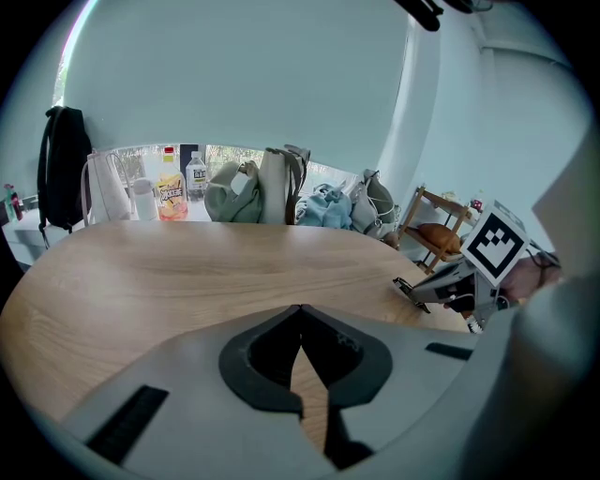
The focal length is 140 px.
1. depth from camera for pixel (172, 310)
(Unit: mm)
124 mm
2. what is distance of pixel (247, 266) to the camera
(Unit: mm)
220 mm
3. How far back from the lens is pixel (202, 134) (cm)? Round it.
38 cm
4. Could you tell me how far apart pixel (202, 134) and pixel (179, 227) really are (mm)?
376 mm
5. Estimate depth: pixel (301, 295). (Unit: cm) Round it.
20 cm
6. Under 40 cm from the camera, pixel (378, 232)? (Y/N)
N
